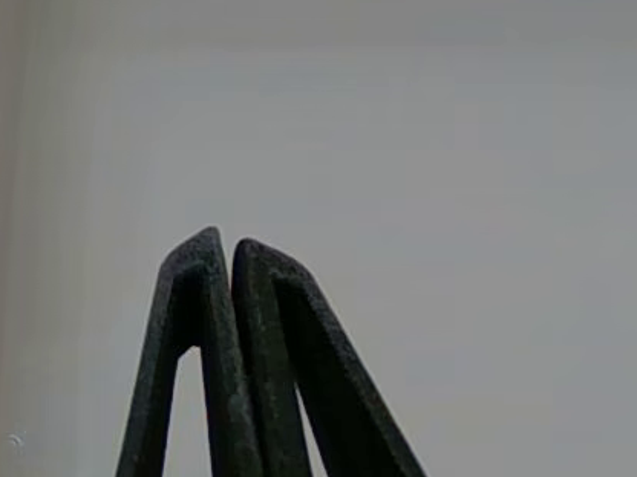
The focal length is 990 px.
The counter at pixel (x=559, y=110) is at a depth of 37 centimetres.
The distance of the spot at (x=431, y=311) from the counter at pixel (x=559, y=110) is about 10 centimetres.
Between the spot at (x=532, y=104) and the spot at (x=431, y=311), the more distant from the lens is the spot at (x=532, y=104).
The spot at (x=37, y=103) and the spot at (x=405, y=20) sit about 14 centimetres from each other.
